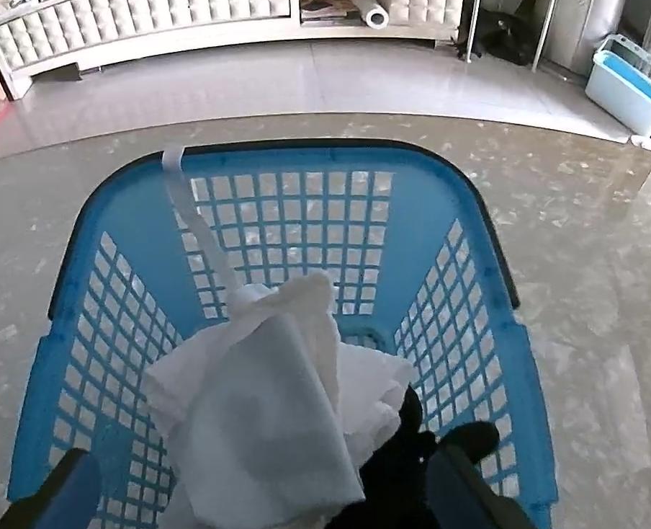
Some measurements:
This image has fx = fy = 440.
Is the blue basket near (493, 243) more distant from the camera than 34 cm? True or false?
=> False
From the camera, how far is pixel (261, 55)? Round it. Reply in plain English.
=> Looks like 137 cm.
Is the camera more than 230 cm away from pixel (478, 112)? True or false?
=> False
